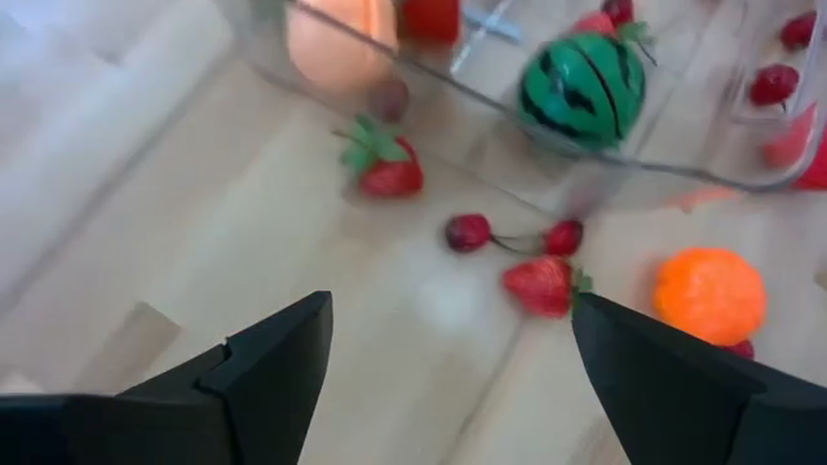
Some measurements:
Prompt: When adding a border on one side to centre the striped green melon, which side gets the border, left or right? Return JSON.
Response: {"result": "right"}

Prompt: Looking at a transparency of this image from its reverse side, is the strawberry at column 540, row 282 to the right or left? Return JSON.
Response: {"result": "left"}

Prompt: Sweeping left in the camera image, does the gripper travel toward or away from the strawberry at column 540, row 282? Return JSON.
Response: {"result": "away from"}

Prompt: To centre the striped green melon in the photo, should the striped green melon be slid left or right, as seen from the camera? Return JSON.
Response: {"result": "left"}

